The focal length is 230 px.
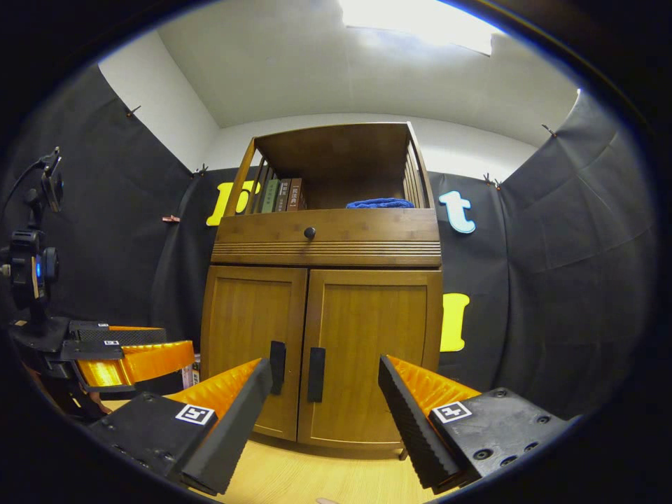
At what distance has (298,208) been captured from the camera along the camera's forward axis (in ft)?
2.619

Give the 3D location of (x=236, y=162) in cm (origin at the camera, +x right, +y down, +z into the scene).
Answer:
(-85.7, -90.1, 167.6)

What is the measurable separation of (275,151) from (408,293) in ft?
2.554

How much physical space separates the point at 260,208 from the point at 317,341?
612 mm

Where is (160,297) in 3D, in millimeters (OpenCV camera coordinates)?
(-809, 238, 786)

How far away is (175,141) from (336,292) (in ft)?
6.495

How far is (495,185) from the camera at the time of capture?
1.083m

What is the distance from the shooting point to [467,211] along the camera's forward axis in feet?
3.390

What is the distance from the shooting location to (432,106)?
5.476ft

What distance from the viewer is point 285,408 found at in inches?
14.31

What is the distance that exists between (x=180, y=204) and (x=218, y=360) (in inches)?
42.16

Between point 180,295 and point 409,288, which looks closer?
point 409,288

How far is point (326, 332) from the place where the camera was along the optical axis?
40.1 cm

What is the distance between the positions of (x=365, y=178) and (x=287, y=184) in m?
0.345

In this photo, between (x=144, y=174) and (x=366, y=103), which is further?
(x=366, y=103)

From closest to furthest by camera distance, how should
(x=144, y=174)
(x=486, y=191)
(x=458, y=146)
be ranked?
(x=144, y=174) < (x=486, y=191) < (x=458, y=146)

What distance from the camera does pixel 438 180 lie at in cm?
112.3

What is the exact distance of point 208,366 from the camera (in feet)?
1.315

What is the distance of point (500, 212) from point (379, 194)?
764mm

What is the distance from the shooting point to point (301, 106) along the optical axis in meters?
1.789

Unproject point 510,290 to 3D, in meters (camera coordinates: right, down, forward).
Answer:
(0.891, 0.213, 0.871)

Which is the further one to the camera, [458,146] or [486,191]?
[458,146]

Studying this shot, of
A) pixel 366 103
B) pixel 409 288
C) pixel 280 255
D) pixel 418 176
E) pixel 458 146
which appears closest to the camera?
pixel 409 288
